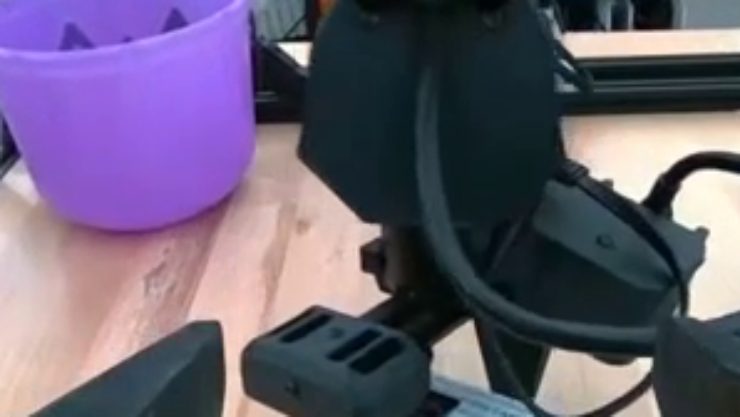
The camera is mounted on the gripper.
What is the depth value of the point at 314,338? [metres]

Approx. 0.272 m.

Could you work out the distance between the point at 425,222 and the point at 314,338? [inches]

Approx. 3.6 in.

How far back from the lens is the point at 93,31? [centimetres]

Approx. 57.4 cm.

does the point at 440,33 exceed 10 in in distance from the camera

No.

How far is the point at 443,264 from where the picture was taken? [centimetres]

Approx. 20.0 cm.

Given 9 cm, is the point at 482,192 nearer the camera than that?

No.

